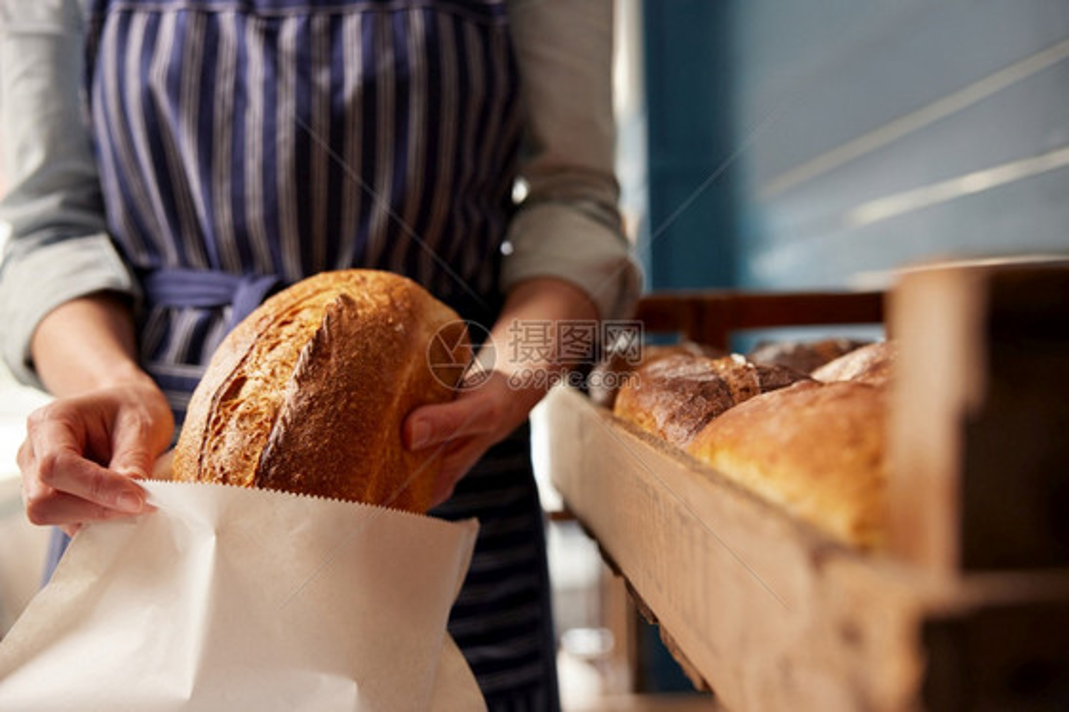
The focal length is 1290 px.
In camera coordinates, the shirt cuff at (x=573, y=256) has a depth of 40 inches.
